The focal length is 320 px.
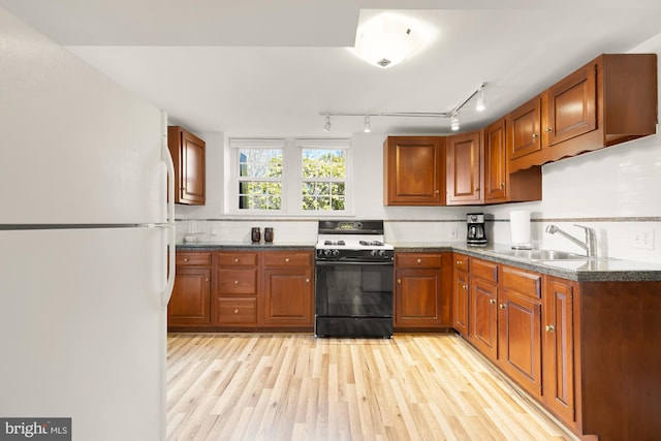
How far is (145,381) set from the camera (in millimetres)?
1079

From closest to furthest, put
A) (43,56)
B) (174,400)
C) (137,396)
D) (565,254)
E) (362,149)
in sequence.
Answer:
(43,56)
(137,396)
(174,400)
(565,254)
(362,149)

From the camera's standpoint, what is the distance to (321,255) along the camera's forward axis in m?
3.26

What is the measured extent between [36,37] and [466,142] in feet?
11.3

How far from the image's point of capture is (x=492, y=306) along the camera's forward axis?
2533 millimetres

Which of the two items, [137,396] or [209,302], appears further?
[209,302]

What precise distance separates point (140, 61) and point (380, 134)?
2.55 meters

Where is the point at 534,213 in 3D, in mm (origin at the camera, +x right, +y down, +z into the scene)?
(1862, -66, 2963)

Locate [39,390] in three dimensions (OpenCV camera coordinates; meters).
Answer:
(-0.62, 0.36, 0.69)

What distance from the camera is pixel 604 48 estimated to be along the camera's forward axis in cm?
194

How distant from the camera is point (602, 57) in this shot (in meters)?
1.83

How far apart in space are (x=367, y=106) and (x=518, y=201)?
1.68 m

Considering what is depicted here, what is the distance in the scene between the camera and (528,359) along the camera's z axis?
205 cm

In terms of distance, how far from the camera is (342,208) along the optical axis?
4109 mm

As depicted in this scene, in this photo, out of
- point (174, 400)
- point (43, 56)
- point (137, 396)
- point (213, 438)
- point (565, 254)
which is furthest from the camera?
point (565, 254)

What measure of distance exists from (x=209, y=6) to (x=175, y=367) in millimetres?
2491

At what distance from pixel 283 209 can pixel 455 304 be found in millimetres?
2224

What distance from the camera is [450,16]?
1636 millimetres

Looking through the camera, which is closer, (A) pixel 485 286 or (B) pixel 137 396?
(B) pixel 137 396

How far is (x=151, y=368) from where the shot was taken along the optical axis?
112 centimetres

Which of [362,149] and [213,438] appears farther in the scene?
[362,149]

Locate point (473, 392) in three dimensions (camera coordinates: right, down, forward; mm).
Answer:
(962, 1160, 2184)

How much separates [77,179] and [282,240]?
3.18m
